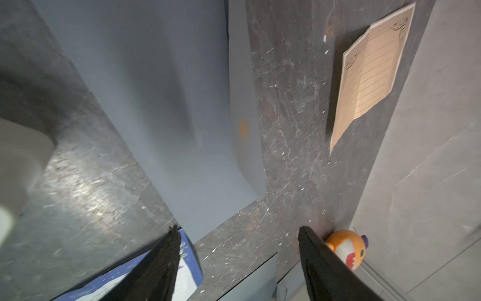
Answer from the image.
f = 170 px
Measured at the fingertips, my distance to the paper seen at 371,60 is 28.7 cm.
